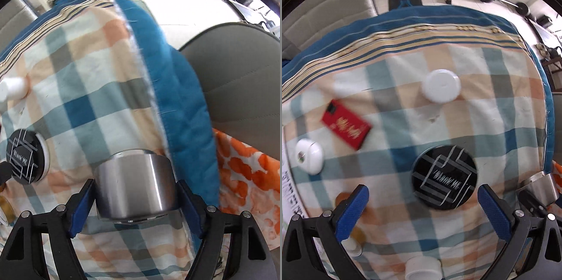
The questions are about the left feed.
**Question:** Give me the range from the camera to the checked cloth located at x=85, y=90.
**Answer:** 14.9 cm

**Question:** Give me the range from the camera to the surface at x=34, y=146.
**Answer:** 14.7 cm

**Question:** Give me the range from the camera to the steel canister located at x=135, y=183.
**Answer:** 8.8 cm

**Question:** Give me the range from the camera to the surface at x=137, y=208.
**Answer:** 7.8 cm

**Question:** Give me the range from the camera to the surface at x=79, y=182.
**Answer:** 17.1 cm

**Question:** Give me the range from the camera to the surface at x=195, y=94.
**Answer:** 16.1 cm

